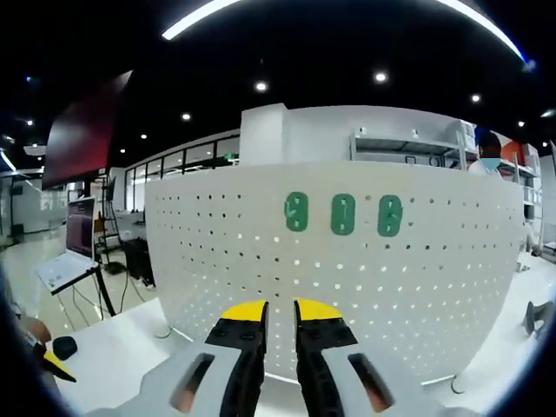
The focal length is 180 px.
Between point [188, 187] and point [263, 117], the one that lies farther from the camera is point [263, 117].
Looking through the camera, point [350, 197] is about 183 millimeters away.
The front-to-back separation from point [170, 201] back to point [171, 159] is 4021 millimeters.
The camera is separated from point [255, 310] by 84 millimeters.
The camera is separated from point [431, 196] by 149 millimeters.
